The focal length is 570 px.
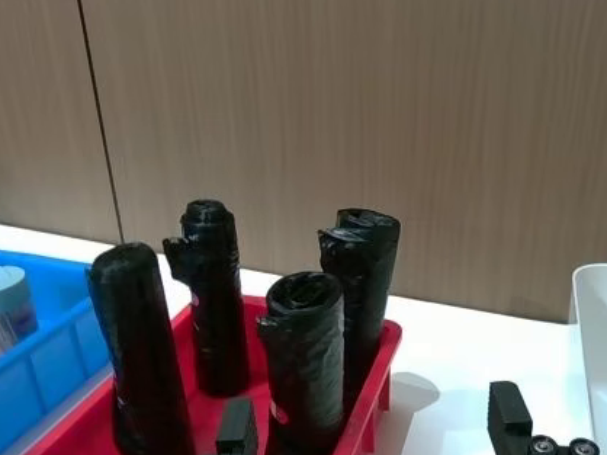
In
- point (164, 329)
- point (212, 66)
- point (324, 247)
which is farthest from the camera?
point (212, 66)

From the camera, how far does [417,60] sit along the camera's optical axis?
1.705 feet

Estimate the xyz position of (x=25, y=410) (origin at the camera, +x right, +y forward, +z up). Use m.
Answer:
(-0.206, 0.446, -0.137)

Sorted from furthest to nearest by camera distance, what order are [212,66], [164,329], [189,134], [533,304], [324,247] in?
[189,134], [212,66], [533,304], [324,247], [164,329]

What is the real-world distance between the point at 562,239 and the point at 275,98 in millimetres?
319

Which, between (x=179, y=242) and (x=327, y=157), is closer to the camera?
(x=179, y=242)

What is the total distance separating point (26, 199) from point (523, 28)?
26.17 inches

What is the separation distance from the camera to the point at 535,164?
509 millimetres

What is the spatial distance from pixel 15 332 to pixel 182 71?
307 millimetres

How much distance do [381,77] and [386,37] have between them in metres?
0.038

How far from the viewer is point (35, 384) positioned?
45.3 cm

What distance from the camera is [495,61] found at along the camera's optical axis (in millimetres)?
491

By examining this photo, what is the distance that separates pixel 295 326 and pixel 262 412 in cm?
19.7

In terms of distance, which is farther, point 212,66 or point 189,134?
point 189,134

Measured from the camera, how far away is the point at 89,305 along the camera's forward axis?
49.3 centimetres

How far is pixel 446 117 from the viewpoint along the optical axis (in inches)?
20.79

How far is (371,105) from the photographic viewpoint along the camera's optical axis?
555 millimetres

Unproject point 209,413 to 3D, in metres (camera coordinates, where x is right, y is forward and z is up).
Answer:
(-0.073, 0.459, -0.146)

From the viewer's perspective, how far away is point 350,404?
39.8 cm

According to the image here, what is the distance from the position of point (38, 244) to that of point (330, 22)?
1.613ft

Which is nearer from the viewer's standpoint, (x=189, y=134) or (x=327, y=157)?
(x=327, y=157)

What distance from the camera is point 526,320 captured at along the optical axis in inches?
22.23

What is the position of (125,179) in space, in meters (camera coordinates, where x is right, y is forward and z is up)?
(-0.216, 0.723, 0.059)
